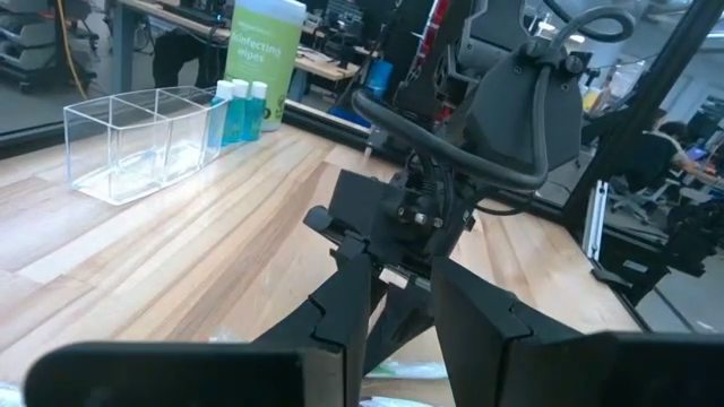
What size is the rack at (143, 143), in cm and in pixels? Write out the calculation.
Actual span ≈ 17.0 cm
Edges: (65, 154), (221, 138)
Apparent span = √((221 - 65)² + (154 - 138)²) = 157 px
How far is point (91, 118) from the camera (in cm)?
32.4
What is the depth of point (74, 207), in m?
0.32
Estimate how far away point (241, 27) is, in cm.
55.7
